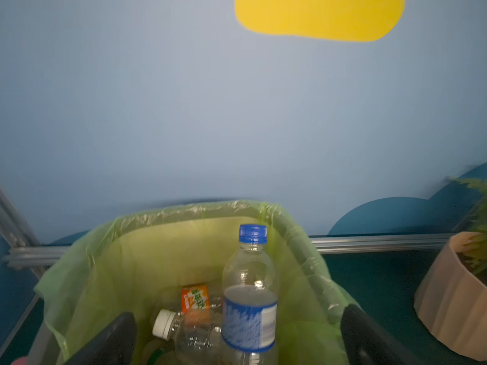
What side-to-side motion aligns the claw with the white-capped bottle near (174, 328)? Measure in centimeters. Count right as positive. -8
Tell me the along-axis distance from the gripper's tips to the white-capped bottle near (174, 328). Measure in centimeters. 12
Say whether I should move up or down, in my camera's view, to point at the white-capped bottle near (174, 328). down
